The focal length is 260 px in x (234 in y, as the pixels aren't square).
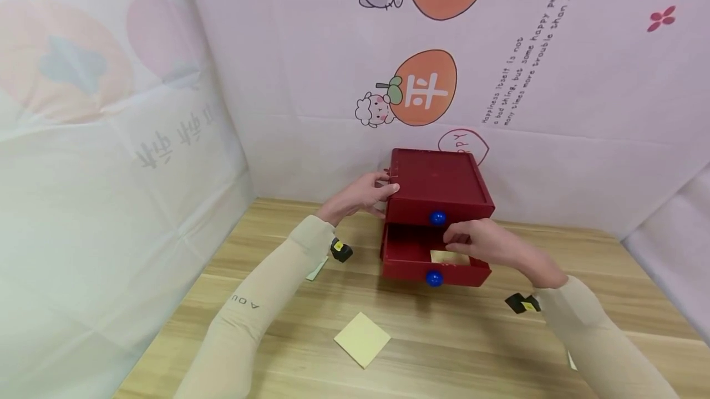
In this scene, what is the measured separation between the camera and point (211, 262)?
636 millimetres

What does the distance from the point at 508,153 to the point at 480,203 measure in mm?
211

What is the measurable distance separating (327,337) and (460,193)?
38.5cm

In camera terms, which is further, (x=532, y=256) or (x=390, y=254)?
(x=390, y=254)

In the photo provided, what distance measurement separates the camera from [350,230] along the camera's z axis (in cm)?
71.1

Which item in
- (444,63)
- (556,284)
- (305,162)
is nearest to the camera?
(556,284)

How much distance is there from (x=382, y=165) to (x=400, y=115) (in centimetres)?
14.9

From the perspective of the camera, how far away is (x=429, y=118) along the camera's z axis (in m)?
0.564

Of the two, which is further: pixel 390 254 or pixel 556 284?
pixel 390 254

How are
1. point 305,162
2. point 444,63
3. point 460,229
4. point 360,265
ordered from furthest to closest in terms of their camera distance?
point 305,162 → point 360,265 → point 444,63 → point 460,229

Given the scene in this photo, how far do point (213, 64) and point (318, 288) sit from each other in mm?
560

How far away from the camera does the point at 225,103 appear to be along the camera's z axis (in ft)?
1.960

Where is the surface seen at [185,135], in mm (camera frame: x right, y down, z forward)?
(-307, -132, 498)

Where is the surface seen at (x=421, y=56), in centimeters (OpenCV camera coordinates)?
(13.2, -28.6, 47.6)

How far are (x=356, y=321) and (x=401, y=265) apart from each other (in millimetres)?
154

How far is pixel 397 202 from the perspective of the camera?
0.484m

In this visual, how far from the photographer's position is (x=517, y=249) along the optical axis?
36.4cm

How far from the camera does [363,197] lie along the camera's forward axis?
1.455 feet

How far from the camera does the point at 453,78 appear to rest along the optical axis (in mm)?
495

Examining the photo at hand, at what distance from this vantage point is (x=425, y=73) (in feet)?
1.628

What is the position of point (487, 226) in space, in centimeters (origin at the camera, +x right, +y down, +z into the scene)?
(21.1, 4.7, 40.0)

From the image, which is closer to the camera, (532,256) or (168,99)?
(532,256)

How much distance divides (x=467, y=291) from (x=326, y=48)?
0.613 meters
